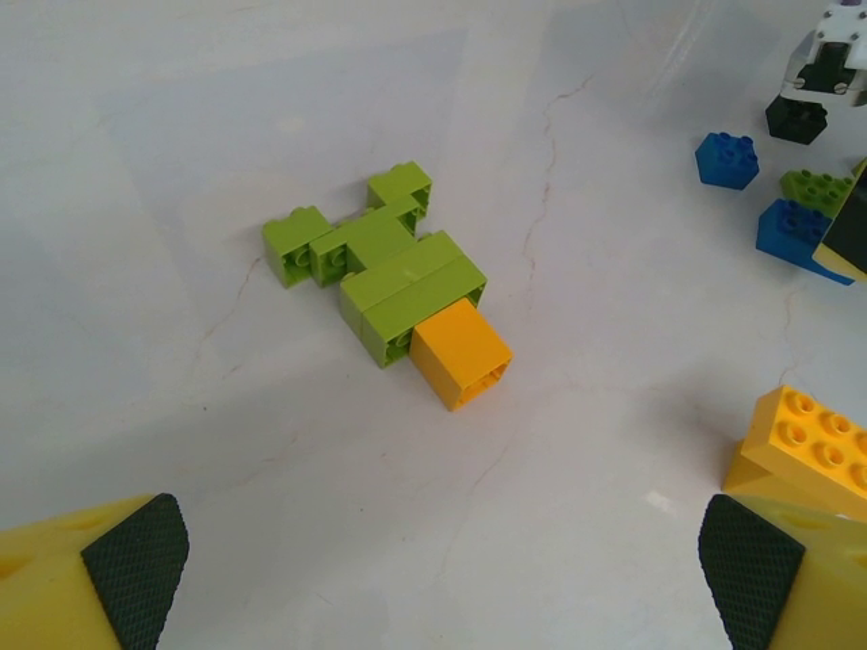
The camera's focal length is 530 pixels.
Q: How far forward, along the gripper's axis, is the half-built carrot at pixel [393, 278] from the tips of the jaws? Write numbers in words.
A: eighteen centimetres
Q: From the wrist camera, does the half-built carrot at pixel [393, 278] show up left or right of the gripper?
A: left
